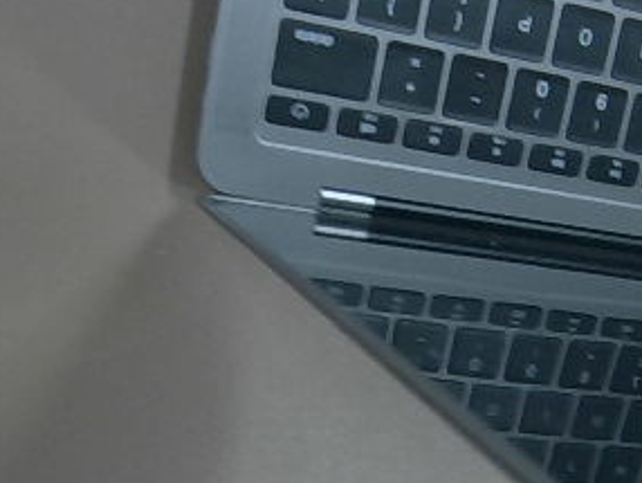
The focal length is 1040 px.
Question: What distance separates the spot at pixel <434, 454> from the camera, in mm?
Answer: About 305mm.

Question: Depth to the spot at pixel <539, 46>, please. Measure in mm.
Answer: I'd say 287mm.

Question: i need the depth for the spot at pixel <142, 104>
Measure in mm.
Answer: It's 261mm away.

Question: What distance separates the spot at pixel <124, 97> from the camera, in mm?
Answer: Approximately 260mm.

Question: I'd like the distance from the camera to the spot at pixel <227, 297>. Measure in mm.
Answer: That's 276mm.

